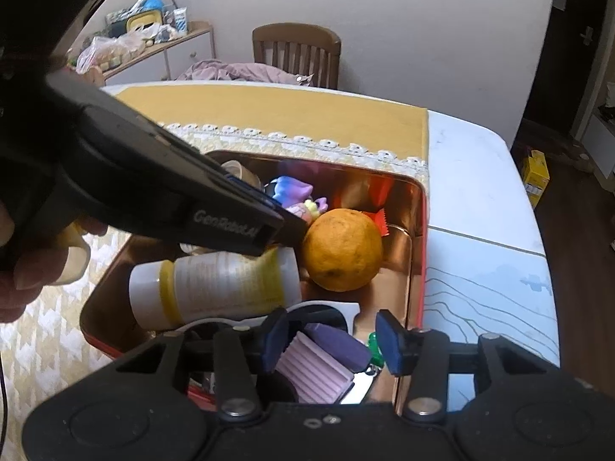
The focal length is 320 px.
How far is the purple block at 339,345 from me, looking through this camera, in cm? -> 16.4 cm
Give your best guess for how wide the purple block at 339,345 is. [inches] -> 0.6 in
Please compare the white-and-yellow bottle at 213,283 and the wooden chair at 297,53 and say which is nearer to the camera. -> the white-and-yellow bottle
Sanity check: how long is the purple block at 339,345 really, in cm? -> 3.9 cm
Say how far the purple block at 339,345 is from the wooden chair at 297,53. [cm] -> 115.3 cm
